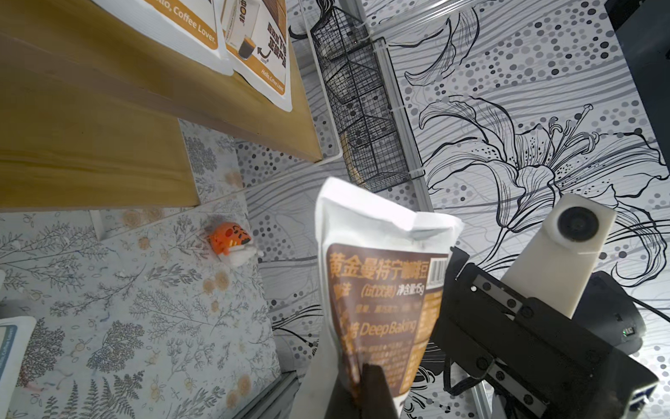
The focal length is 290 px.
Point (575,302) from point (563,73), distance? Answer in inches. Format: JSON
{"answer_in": 26.0}
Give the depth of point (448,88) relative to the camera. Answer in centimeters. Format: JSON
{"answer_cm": 70.8}
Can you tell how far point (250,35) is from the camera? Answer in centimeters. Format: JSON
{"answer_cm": 19.9}
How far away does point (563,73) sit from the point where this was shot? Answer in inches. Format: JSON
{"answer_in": 24.4}
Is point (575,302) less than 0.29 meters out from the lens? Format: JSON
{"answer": true}
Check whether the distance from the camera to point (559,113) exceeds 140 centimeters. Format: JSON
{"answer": false}
